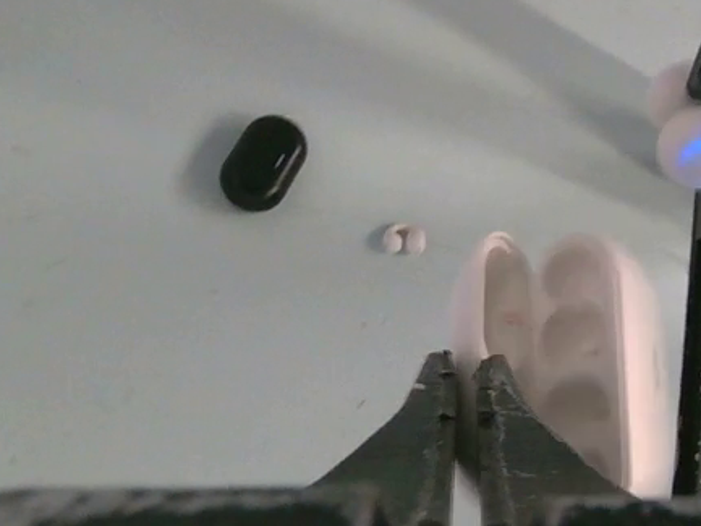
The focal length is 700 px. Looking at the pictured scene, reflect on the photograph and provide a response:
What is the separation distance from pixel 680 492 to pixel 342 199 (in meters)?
0.322

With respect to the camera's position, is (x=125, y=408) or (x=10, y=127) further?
(x=10, y=127)

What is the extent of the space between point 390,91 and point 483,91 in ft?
0.256

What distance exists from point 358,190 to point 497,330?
330 mm

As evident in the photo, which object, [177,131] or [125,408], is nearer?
[125,408]

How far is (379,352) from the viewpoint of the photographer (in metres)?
0.440

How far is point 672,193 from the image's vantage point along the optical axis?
0.564 meters

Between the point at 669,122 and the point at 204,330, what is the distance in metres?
0.331

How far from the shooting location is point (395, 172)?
1.596 ft

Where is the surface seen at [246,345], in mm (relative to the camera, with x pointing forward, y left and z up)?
(419, 57, -48)

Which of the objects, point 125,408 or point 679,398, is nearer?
point 125,408

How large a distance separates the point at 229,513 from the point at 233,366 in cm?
38.5

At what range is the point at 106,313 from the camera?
40.4cm

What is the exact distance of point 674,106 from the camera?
124 millimetres

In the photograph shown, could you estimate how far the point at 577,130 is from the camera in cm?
55.2

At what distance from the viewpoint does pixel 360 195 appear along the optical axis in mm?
473

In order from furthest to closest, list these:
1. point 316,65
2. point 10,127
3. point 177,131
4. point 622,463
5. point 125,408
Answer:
point 316,65 → point 177,131 → point 10,127 → point 125,408 → point 622,463

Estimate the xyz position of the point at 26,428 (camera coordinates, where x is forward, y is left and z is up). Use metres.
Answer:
(0.375, 0.157, -0.082)

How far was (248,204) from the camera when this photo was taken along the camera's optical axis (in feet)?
1.425

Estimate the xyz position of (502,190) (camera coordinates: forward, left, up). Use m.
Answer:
(0.510, -0.114, 0.054)

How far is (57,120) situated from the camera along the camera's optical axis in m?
0.432

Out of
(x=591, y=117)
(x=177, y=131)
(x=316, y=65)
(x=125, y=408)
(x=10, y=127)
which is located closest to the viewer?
(x=125, y=408)

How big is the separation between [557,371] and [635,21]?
0.572 m
